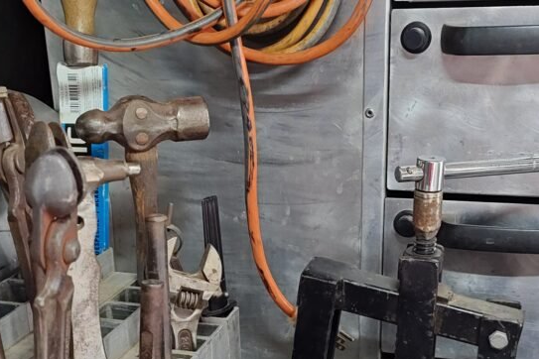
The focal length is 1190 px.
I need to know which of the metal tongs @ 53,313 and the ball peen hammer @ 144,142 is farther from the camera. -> The ball peen hammer
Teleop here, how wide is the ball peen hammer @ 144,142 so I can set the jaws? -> About 122 mm
